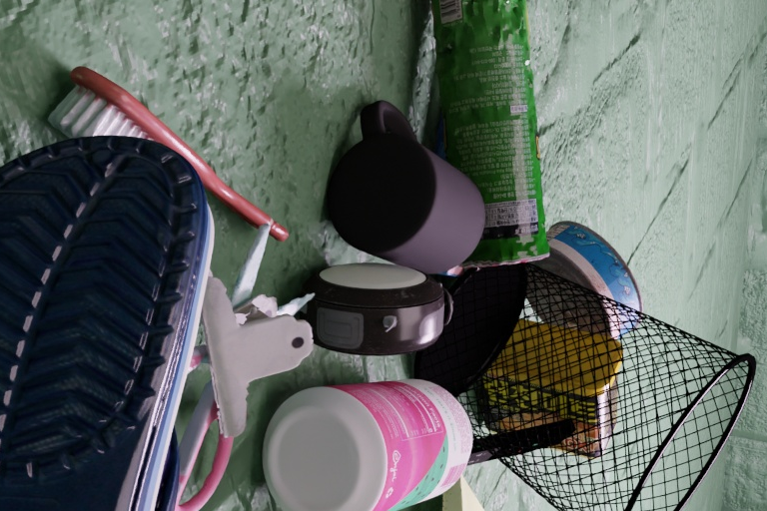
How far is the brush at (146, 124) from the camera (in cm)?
45.2
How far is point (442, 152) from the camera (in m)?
0.740
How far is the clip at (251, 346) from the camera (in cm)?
48.2
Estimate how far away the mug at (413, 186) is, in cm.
62.0
